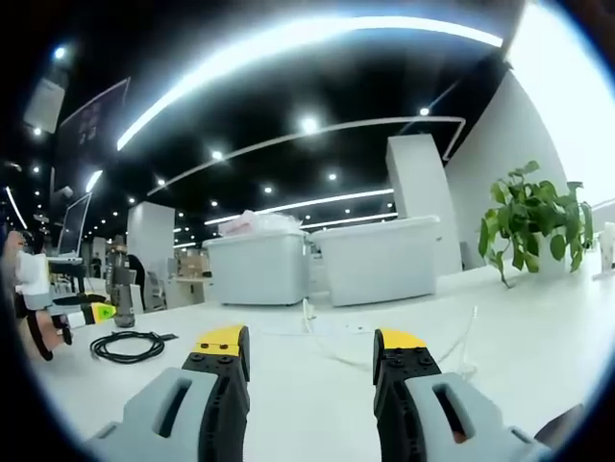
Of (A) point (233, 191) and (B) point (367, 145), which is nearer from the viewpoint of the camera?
(B) point (367, 145)

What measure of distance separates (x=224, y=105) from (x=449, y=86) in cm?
305.1

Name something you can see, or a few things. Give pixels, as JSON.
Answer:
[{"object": "thin white cord", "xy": [330, 353]}, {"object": "green potted plant", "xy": [533, 226]}]

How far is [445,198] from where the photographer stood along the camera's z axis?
243.8 cm

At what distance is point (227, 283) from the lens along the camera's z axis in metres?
0.749

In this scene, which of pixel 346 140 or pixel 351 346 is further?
pixel 346 140

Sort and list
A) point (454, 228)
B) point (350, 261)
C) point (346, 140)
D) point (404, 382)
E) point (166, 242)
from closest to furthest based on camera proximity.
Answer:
point (404, 382) → point (350, 261) → point (454, 228) → point (346, 140) → point (166, 242)

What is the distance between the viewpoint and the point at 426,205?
2.497 metres

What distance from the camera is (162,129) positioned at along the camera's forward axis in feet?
7.200

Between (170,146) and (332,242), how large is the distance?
11.783 feet

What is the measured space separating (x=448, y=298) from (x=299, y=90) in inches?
104.11

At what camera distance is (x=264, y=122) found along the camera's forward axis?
104.10 inches

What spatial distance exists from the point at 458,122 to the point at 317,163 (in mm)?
2797

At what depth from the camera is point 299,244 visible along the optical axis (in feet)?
2.502

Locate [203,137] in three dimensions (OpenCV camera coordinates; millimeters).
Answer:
(-1837, -1522, 2663)

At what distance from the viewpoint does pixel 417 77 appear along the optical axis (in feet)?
5.761

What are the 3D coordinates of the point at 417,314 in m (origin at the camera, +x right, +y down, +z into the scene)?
(0.228, 0.188, 0.394)

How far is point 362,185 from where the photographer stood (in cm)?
484.1
